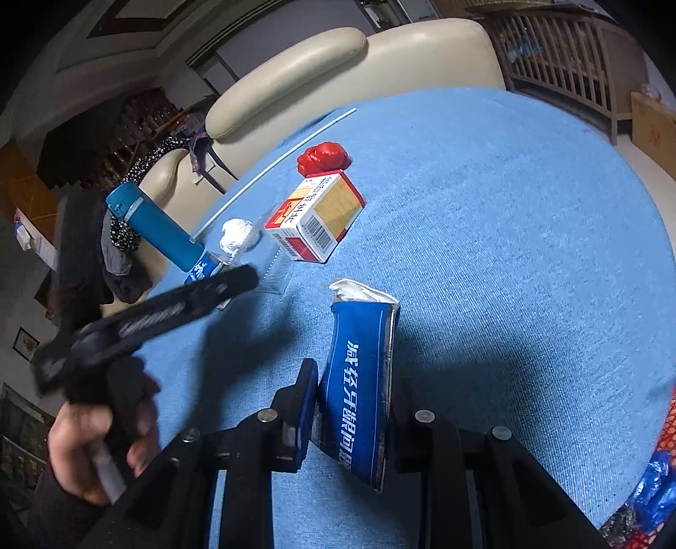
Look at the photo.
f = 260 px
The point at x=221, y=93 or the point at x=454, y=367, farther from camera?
point at x=221, y=93
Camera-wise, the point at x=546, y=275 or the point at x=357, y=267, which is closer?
point at x=546, y=275
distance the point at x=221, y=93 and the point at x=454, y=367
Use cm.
492.9
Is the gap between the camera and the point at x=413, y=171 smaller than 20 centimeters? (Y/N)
N
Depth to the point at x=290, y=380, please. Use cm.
17.6
